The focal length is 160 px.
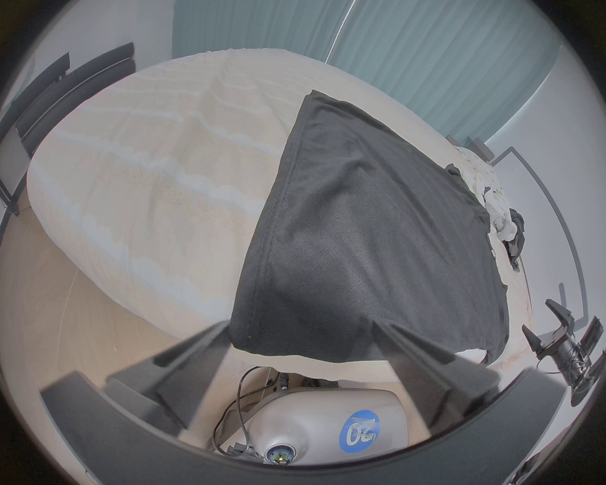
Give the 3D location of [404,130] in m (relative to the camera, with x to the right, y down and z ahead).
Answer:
(0.311, -0.342, 0.389)

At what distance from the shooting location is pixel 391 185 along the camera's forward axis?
189 millimetres

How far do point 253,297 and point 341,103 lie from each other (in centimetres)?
35.6

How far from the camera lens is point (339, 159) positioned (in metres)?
0.171

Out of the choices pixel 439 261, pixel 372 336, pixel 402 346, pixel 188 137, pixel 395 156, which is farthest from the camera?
pixel 395 156

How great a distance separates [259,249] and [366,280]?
82mm

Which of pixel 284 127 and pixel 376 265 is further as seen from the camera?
pixel 284 127

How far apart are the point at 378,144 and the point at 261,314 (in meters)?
0.293

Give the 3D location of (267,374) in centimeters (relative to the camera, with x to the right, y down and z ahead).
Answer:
(-9.4, 36.1, 36.5)

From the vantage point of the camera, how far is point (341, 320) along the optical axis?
10.2 centimetres

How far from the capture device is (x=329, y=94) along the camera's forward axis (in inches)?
12.19

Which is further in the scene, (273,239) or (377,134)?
(377,134)

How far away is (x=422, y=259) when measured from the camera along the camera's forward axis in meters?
0.153

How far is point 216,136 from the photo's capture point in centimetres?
14.0

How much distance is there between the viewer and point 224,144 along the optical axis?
14.0 cm

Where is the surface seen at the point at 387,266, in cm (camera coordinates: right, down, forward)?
(7.4, 2.1, 13.2)

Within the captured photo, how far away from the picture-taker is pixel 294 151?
15.5 centimetres

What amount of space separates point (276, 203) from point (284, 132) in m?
0.114

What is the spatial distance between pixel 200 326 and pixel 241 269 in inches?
1.75

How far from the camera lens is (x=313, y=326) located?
9.6cm

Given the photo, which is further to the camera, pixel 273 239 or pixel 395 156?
pixel 395 156

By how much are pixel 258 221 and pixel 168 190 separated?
3.03 inches

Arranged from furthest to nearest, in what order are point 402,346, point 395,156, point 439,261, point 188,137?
point 395,156 → point 439,261 → point 188,137 → point 402,346
